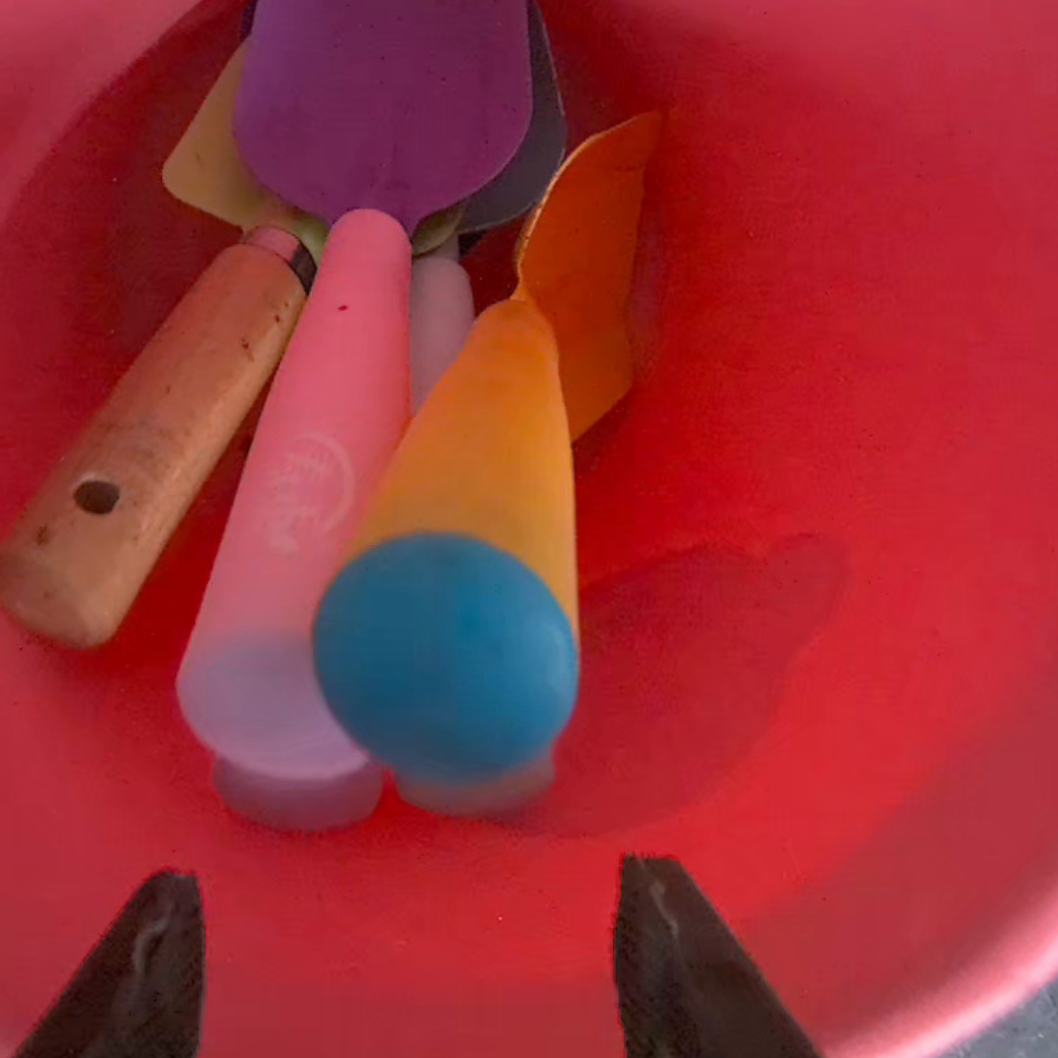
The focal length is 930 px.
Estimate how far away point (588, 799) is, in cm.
15.0
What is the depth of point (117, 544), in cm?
14.4
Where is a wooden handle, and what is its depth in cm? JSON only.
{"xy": [75, 558], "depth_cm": 14.0}
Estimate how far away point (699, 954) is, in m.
0.081
